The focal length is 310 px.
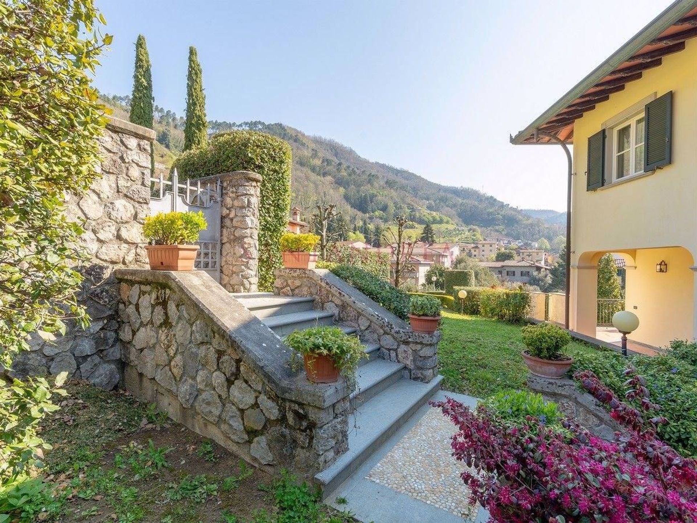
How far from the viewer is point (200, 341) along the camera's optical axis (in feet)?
9.43

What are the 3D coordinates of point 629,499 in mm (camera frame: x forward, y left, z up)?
(1168, -1044, -884)

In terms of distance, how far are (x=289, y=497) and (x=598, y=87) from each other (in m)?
8.79

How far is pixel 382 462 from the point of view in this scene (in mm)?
2830

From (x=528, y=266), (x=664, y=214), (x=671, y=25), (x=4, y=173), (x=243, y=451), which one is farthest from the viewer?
(x=528, y=266)

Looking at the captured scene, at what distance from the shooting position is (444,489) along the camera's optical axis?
254 centimetres

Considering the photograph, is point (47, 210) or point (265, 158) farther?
point (265, 158)

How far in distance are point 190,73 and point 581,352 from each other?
18.0 m

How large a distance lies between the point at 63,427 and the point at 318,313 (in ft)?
9.70

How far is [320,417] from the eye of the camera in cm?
226

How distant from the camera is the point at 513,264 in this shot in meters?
42.3

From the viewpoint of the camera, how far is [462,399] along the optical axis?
4180mm

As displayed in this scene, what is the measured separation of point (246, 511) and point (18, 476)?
1.55 metres

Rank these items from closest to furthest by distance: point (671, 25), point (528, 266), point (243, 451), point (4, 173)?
point (4, 173) → point (243, 451) → point (671, 25) → point (528, 266)

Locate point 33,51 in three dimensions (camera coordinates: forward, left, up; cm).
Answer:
(184, 184, 123)

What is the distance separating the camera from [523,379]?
4965mm

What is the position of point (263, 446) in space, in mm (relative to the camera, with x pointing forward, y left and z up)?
(2488, 671, -1466)

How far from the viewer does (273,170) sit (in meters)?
6.56

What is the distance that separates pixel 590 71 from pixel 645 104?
117 cm

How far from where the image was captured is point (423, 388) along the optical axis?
13.5 ft

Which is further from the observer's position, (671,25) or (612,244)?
(612,244)

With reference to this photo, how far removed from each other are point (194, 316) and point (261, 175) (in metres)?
3.96

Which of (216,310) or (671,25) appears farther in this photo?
(671,25)
